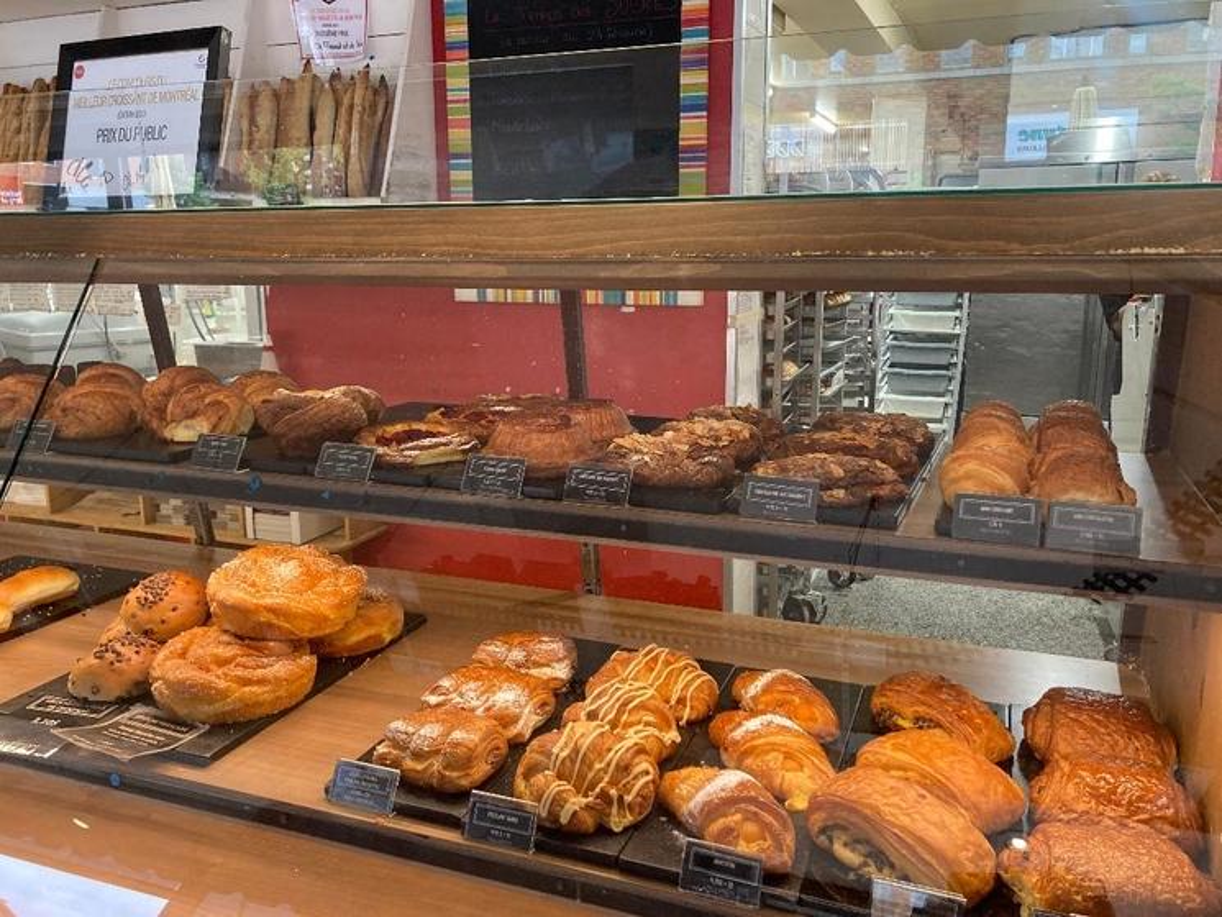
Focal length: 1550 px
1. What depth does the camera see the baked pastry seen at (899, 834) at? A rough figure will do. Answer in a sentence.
Measured from the camera, the baked pastry seen at (899, 834) is 118 cm away.
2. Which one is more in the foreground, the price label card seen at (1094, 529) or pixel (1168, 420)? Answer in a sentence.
Between the price label card seen at (1094, 529) and pixel (1168, 420), the one more in the foreground is the price label card seen at (1094, 529).
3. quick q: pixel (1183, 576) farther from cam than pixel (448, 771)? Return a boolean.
false
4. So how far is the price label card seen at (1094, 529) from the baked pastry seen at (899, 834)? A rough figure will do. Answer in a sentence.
From the price label card seen at (1094, 529) to the baked pastry seen at (899, 834) it is 28 cm.
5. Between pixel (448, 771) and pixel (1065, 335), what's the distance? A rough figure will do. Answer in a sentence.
Measured point to point, pixel (448, 771) and pixel (1065, 335) are 67 cm apart.
